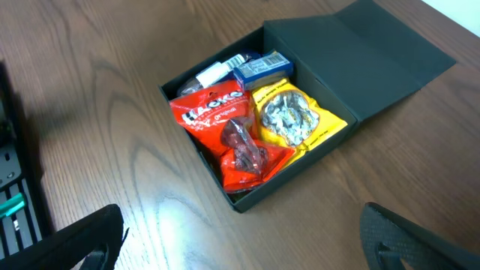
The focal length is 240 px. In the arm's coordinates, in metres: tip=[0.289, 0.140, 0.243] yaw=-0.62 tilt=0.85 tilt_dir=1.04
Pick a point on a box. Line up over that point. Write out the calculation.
Box: at (365, 61)
Going straight down, the gripper lands at: (257, 235)
Gap right in the picture ≈ 0.177 m
Gap up in the picture ≈ 0.253 m
Picture right, in the arm's axes = (cos(yaw), sin(yaw)) = (cos(-0.62), sin(-0.62)) = (0.814, -0.581)
Picture up, in the arm's axes = (-sin(yaw), cos(yaw)) = (0.581, 0.814)
Move = gap right · picture right + gap up · picture up = 0.177 · (0.814, -0.581) + 0.253 · (0.581, 0.814) = (0.291, 0.103) m
Goal = tip + move = (0.289, 0.140) + (0.291, 0.103) = (0.580, 0.243) m
Distance to move = √(0.291² + 0.103²) = 0.309 m
Lined up before the move (within 0.02 m)? 0.309 ≥ 0.02, so no
